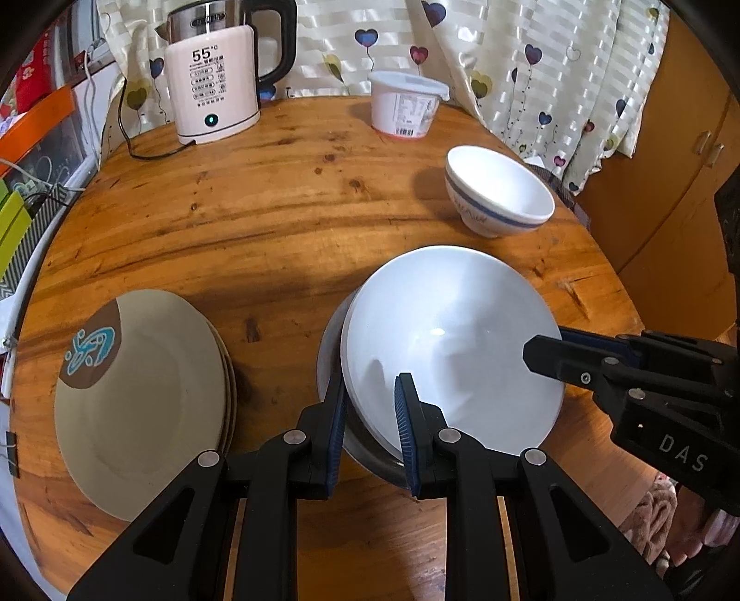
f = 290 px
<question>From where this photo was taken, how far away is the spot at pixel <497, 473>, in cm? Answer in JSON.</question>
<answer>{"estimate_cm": 6}</answer>
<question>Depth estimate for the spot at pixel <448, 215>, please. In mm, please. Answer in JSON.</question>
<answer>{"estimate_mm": 272}</answer>
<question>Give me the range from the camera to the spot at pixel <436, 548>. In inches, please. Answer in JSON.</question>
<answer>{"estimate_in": 5}</answer>
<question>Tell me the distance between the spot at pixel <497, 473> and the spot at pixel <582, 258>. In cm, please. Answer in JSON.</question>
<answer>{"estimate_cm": 33}</answer>
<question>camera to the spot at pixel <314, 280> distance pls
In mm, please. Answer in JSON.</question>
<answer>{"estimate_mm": 211}</answer>
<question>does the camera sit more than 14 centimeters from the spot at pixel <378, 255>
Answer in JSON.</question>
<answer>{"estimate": true}</answer>
